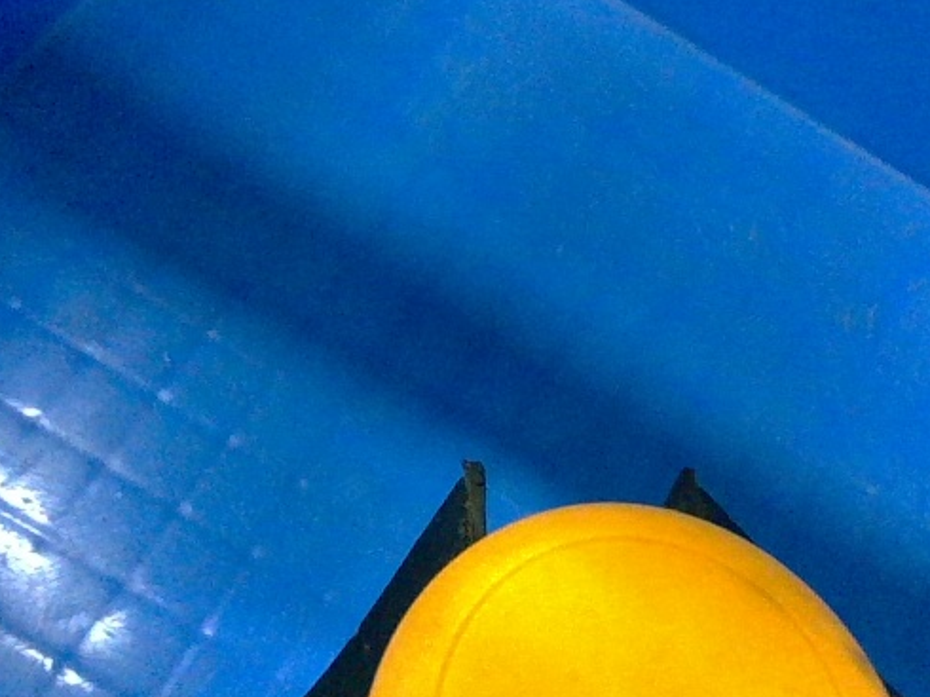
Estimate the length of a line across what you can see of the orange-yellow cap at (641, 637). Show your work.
Physical span: about 4.0 cm
Endpoints: (393, 637), (853, 637)
Span in the image = 853 - 393 = 460 px
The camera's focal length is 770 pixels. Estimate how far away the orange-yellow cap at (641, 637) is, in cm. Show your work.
Distance from the camera = focal length * physical span / span in the image = 770 * 4.0 / 460 = 6.7 cm
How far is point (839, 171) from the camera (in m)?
0.258
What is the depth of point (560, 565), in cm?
6.8
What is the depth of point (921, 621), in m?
0.225
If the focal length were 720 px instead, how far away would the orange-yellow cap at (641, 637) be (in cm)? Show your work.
Distance from the camera = focal length * physical span / span in the image = 720 * 4.0 / 460 = 6.3 cm
